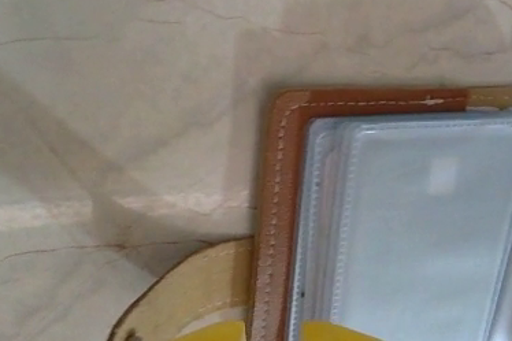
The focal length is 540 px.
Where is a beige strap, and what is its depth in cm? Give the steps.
Pixel: (208, 284)
Edges: (113, 328), (250, 265)
Size in the image = √((250 - 113)² + (328 - 265)²) = 151 px
Physical size ≈ 3.9 cm
Depth = focal length × physical size / size in the image = 540 × 3.9 / 151 = 13.9 cm
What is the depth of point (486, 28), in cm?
14.5
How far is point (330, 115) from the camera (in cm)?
13.5
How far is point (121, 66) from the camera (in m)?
0.118
